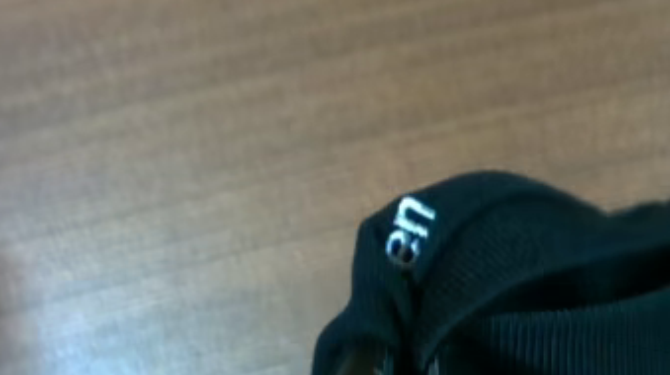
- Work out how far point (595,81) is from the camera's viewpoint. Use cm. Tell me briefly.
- The depth is 23.2 centimetres.
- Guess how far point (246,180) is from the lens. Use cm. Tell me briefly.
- The depth is 24.8 centimetres.
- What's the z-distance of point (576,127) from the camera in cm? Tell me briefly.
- Maybe 22.8 centimetres.
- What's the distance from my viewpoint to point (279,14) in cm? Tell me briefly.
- About 27.2 centimetres.
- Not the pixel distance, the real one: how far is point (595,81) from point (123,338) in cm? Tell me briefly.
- Roughly 19.4 centimetres.
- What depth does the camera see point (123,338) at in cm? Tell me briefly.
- 23.7 centimetres.
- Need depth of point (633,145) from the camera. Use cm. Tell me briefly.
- Somewhere near 22.1 centimetres.
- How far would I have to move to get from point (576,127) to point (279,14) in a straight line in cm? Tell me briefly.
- It's about 13.1 centimetres.
